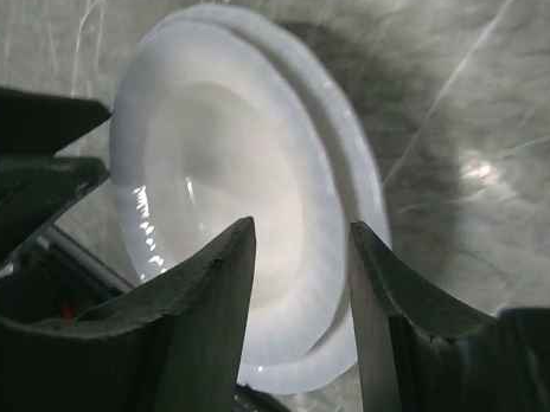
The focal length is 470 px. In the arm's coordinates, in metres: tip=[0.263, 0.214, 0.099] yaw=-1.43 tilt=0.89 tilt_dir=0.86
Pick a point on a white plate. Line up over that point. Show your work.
White plate: at (216, 145)
Where the gripper would land: (377, 197)
Offset right in the image: about -0.126 m
Offset up in the image: about 0.002 m
Image right, in the arm's axes = (cos(yaw), sin(yaw)) = (cos(-1.43), sin(-1.43)) = (0.140, -0.990)
Image up, in the arm's axes = (-sin(yaw), cos(yaw)) = (0.990, 0.140)
Move = offset right * image right + offset up * image up = -0.126 * (0.140, -0.990) + 0.002 * (0.990, 0.140) = (-0.016, 0.125) m
Goal = tip + move = (0.263, 0.214) + (-0.016, 0.125) = (0.247, 0.339) m
Length of the move = sqrt((-0.016)^2 + 0.125^2) = 0.126 m
Lined up before moving (within 0.02 m)? 0.126 >= 0.02, so no
